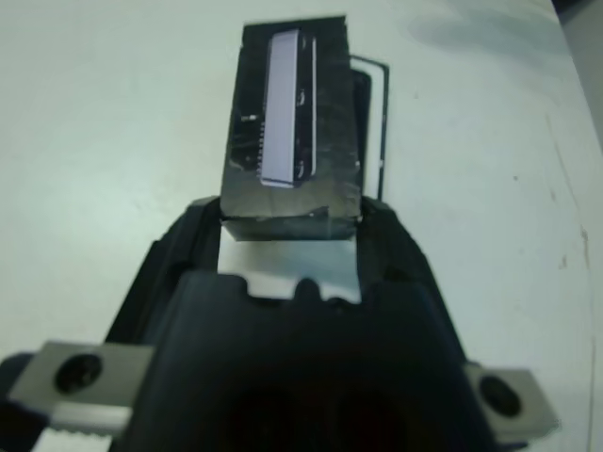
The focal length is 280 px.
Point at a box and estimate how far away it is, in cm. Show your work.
Position in the image: (292, 179)
Edge pixels: (230, 128), (355, 128)
Size in the image = 355 − 230 = 125 px
Actual size ≈ 5.2 cm
Distance from the camera = focal length × actual size / size in the image = 280 × 5.2 / 125 = 11.6 cm
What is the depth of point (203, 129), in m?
0.17
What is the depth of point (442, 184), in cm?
19.0
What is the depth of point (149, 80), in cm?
17.3
